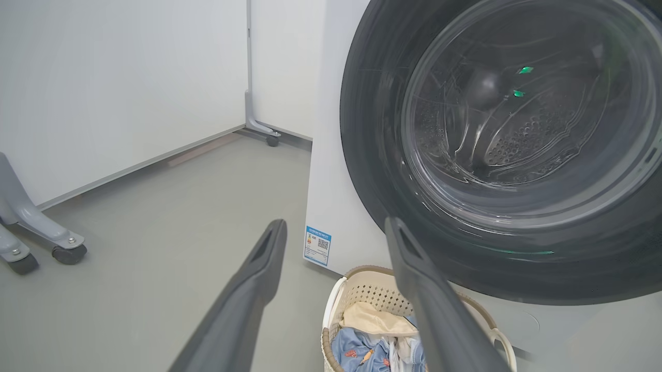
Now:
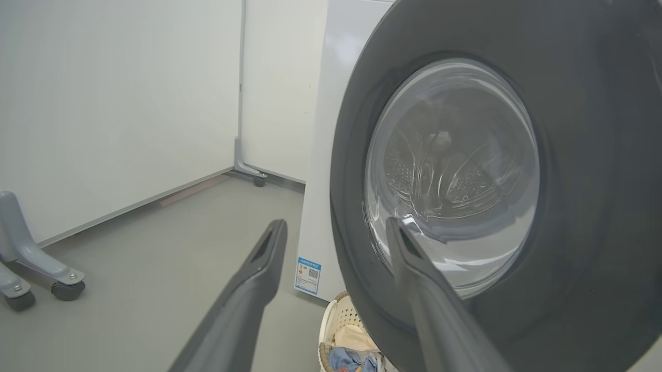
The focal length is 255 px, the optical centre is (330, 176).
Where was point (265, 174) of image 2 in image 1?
[278, 133]
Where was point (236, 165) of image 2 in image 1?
[247, 123]
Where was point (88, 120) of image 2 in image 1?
[74, 71]
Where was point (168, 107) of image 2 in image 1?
[165, 56]
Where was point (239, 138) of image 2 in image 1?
[249, 92]
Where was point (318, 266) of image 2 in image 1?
[328, 237]
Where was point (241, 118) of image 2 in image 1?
[250, 69]
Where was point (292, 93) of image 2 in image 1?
[306, 38]
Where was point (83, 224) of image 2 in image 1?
[86, 185]
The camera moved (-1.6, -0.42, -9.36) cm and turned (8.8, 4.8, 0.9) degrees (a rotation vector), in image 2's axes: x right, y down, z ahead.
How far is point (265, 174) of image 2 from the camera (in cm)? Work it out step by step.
Match in image 1: (278, 133)
Lens distortion: small
Corrected for the turn = (278, 133) rotated by (-8.8, -4.8, -0.9) degrees = (256, 173)
Parallax in x = 256 − 265 = -9 px, too small to triangulate
Depth by eye ≈ 118.7 cm
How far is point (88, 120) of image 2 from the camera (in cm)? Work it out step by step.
Match in image 1: (74, 71)
Lens distortion: too large to triangulate
Depth by eye ≈ 62.6 cm
